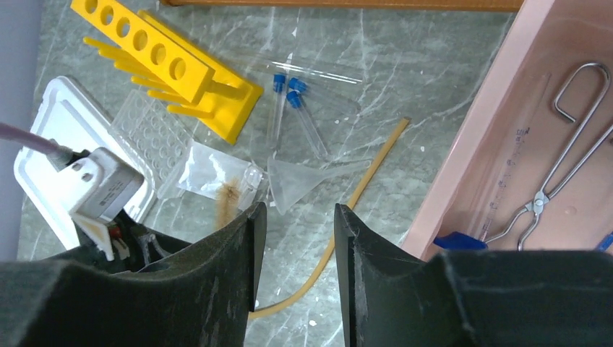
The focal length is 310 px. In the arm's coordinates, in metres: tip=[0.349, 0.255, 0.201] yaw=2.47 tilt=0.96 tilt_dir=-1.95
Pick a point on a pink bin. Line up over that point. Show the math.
Pink bin: pixel (512, 139)
Where the gripper would land: (378, 195)
Gap right in the picture ≈ 0.120 m
Gap up in the picture ≈ 0.050 m
Picture right, in the arm's axes = (cos(yaw), sin(yaw)) = (cos(2.47), sin(2.47)) = (-0.783, 0.622)
Picture up, in the arm's axes = (-sin(yaw), cos(yaw)) = (-0.622, -0.783)
Move = gap right · picture right + gap up · picture up = 0.120 · (-0.783, 0.622) + 0.050 · (-0.622, -0.783) = (-0.125, 0.035) m
Goal = tip + move = (0.349, 0.255) + (-0.125, 0.035) = (0.224, 0.290) m
Length of the move = √((-0.125)² + 0.035²) = 0.130 m
Lined up before moving (within 0.02 m)? 0.130 ≥ 0.02, so no
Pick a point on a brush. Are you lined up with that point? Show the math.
Brush: pixel (228, 191)
Where the gripper would land: (378, 195)
Gap right in the picture ≈ -0.181 m
Gap up in the picture ≈ 0.002 m
Picture right, in the arm's axes = (cos(yaw), sin(yaw)) = (cos(2.47), sin(2.47)) = (-0.783, 0.622)
Picture up, in the arm's axes = (-sin(yaw), cos(yaw)) = (-0.622, -0.783)
Move = gap right · picture right + gap up · picture up = -0.181 · (-0.783, 0.622) + 0.002 · (-0.622, -0.783) = (0.140, -0.114) m
Goal = tip + move = (0.349, 0.255) + (0.140, -0.114) = (0.489, 0.141) m
Length of the move = √(0.140² + (-0.114)²) = 0.181 m
Lined up (within 0.02 m)? 0.181 ≥ 0.02, so no
